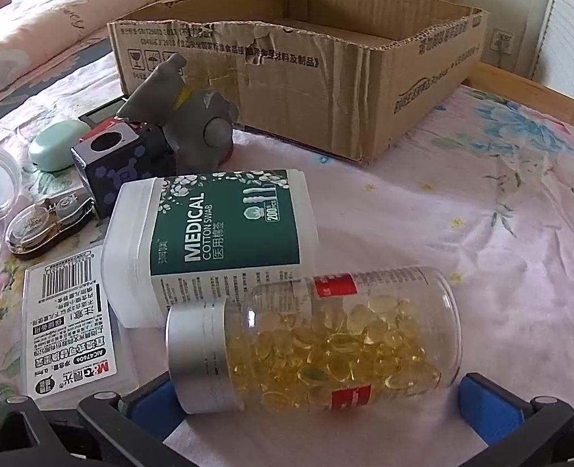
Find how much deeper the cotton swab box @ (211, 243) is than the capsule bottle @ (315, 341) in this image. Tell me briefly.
Roughly 3.2 cm farther from the camera.
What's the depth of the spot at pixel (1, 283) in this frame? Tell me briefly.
Roughly 19.4 cm from the viewpoint.
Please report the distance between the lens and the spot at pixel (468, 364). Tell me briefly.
Its depth is about 14.6 cm.
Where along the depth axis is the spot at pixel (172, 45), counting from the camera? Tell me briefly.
27.1 cm.
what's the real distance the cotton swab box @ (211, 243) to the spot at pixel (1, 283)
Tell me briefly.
~14.9 cm
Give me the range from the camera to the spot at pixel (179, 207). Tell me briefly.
16.2 cm.
